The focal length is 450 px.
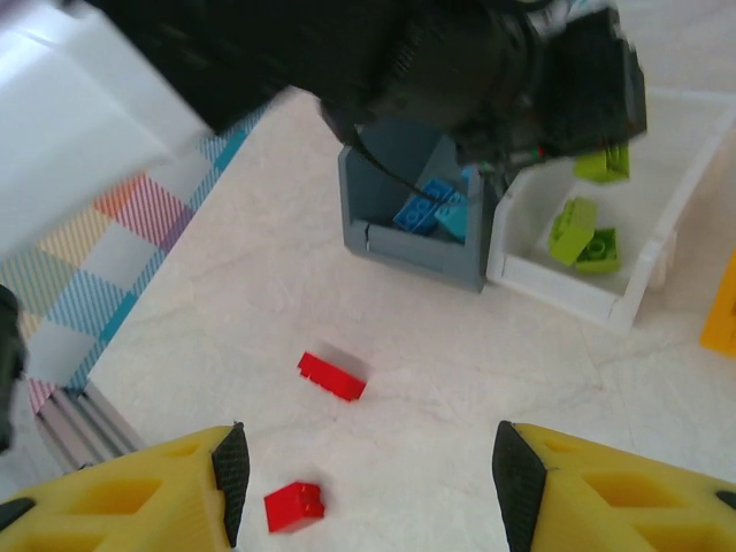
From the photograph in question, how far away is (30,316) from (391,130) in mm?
576

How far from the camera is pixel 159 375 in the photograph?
592 mm

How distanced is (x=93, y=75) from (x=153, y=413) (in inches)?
20.85

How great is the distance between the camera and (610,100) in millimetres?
206

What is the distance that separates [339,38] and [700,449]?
13.40 inches

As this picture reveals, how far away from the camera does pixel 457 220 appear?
430mm

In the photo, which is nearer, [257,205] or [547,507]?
[547,507]

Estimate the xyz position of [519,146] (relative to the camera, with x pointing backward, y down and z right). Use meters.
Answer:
(-0.229, -0.067, 0.080)

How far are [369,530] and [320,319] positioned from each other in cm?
21.7

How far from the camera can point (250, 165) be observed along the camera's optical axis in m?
0.71

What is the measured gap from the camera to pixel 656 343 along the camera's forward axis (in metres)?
0.34

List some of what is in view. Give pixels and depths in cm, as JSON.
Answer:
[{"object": "dark grey-blue container", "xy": [420, 240], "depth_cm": 41.1}]

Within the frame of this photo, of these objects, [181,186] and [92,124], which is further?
[181,186]

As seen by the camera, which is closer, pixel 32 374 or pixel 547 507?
pixel 547 507

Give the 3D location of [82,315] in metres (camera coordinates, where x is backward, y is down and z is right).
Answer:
(-0.698, 0.059, -0.437)

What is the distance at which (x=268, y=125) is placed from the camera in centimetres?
74.5

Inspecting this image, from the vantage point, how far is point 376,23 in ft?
0.46

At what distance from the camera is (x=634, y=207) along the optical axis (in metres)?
0.39
